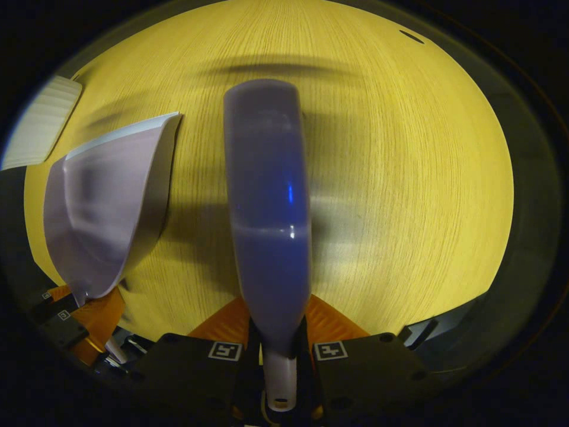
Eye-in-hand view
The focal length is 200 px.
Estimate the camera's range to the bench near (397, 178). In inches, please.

Looks like 5.2 inches.

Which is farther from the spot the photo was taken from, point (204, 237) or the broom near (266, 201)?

Point (204, 237) is the more distant one.

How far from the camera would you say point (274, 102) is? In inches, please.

It's roughly 2.9 inches from the lens.

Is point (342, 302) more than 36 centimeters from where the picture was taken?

No.

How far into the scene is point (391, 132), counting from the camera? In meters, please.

About 0.125 meters from the camera.

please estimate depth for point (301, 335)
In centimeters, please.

Point (301, 335) sits about 7.7 centimeters away.

